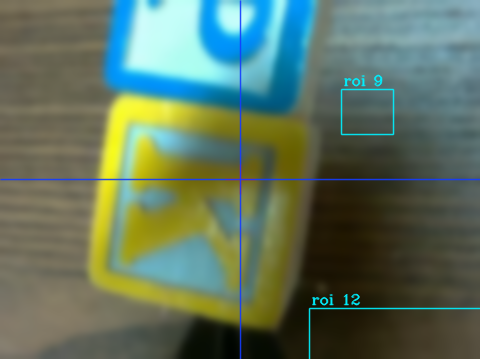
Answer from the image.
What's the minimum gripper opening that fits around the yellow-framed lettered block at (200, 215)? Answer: About 1.2 inches.
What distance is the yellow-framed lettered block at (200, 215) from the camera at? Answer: 2.9 inches, roughly.
